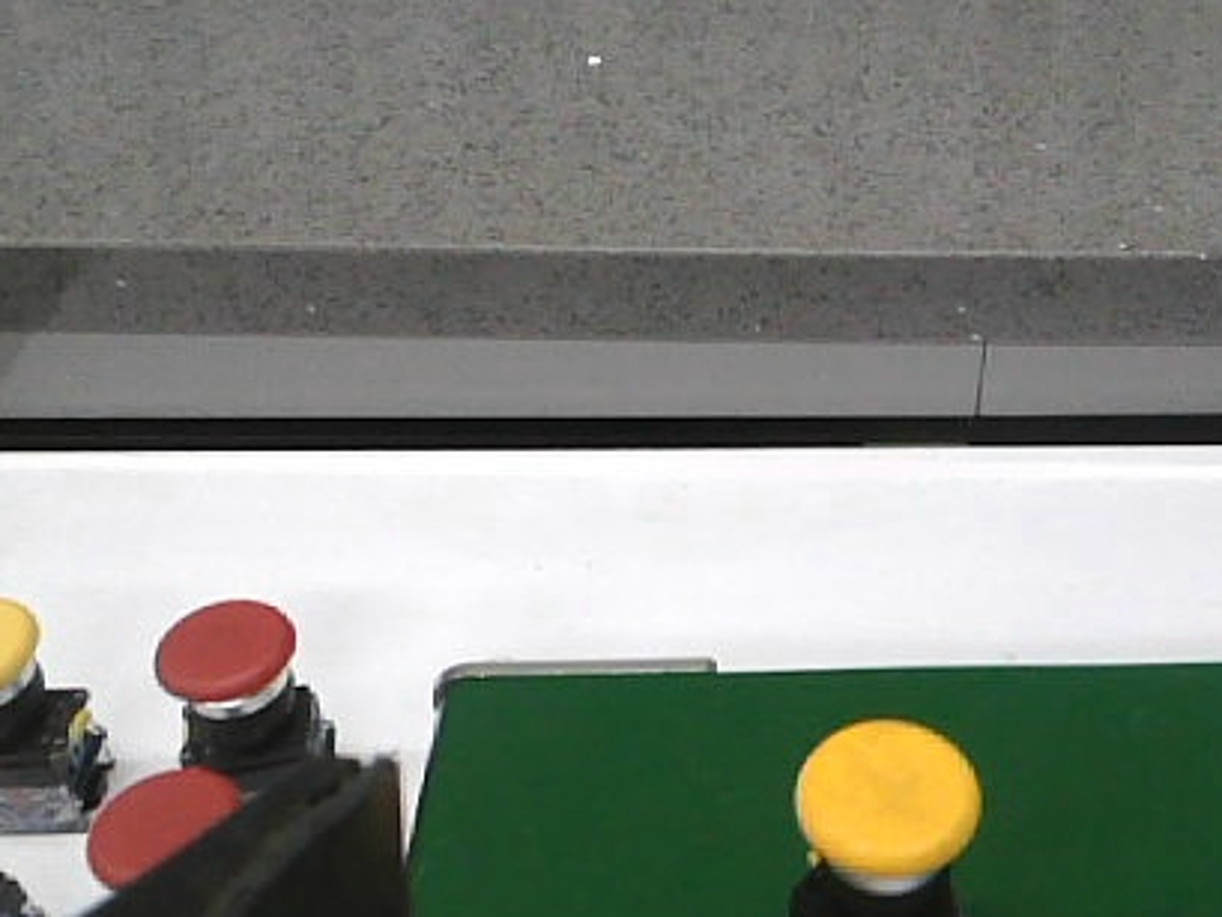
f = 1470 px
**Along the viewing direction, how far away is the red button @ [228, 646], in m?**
0.420 meters

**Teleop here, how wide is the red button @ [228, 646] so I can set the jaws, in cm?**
3.6 centimeters

